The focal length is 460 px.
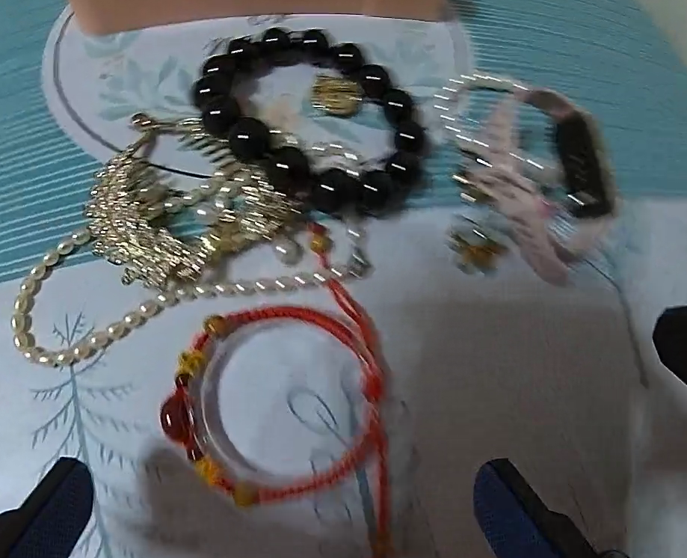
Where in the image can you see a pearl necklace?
(72, 305)

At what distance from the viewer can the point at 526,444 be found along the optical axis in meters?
0.146

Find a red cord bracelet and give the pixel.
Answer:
(281, 402)

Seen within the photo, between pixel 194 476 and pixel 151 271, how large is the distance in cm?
6.4

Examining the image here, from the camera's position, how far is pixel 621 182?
7.77 inches

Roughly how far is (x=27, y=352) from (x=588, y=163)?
0.218 meters

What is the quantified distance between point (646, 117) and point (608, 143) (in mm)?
59

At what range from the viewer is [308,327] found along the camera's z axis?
0.145 metres

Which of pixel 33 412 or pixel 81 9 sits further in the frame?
pixel 81 9

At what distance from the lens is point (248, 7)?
183 mm

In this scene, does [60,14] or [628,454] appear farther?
[60,14]

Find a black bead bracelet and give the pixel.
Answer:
(311, 126)

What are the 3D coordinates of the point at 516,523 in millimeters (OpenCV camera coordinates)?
(41, 52, 87)

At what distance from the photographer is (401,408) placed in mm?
142

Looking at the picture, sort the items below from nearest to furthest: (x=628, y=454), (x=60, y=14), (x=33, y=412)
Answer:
(x=33, y=412)
(x=628, y=454)
(x=60, y=14)

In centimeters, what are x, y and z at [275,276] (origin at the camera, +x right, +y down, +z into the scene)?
(-2.2, -0.1, 14.8)

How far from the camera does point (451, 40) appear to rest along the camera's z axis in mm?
204

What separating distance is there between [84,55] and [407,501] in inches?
8.75

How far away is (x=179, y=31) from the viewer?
0.585 ft

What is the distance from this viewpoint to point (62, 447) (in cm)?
11.7
